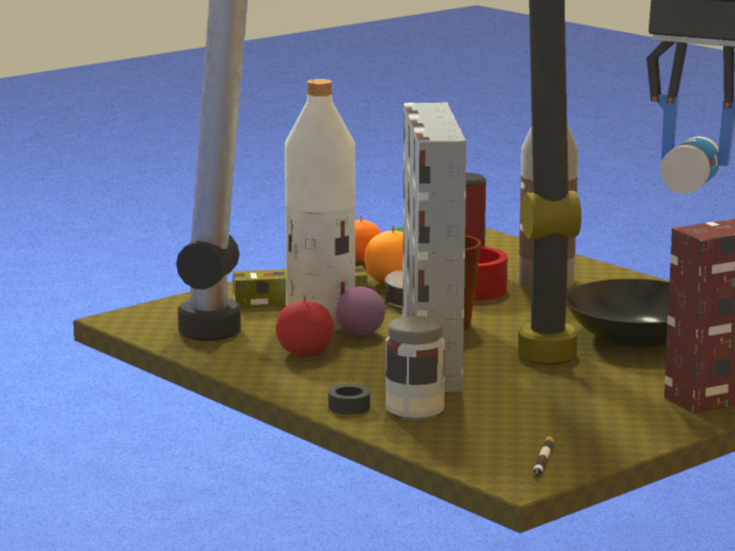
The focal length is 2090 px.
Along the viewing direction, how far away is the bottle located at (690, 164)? 193cm.
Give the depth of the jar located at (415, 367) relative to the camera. 231cm.
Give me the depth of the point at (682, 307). 235cm.
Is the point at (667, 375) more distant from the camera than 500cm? Nope.
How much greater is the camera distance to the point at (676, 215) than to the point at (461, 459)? 342cm.
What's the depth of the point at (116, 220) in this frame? 559cm.
